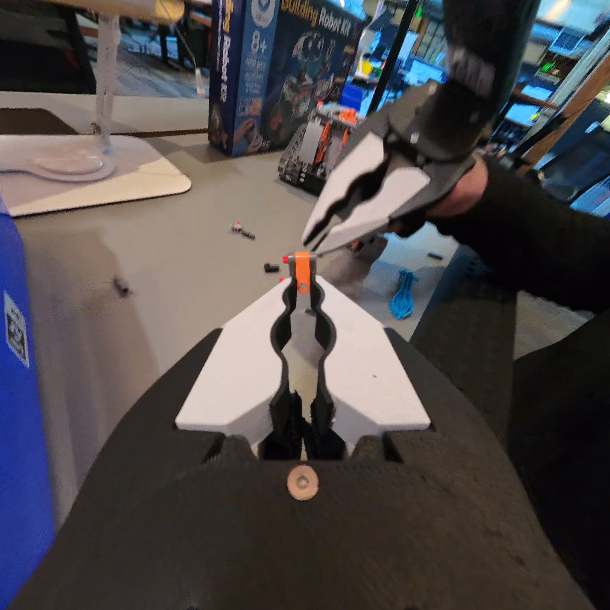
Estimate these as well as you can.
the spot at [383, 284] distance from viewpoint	12.8 inches
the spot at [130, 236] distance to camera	10.4 inches
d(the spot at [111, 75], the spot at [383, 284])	15.7 inches
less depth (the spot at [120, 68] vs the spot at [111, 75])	the spot at [111, 75]
